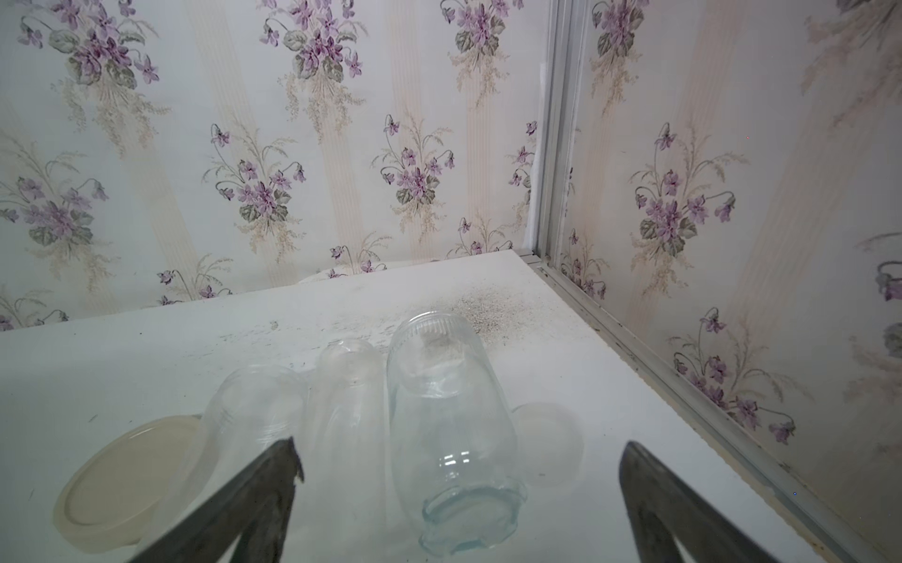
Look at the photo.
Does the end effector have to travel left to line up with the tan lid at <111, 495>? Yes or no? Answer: yes
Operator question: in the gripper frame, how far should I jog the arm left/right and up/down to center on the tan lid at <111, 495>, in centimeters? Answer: 22.9 to the left, 12.5 down
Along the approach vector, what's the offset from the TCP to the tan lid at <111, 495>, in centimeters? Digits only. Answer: 6.3
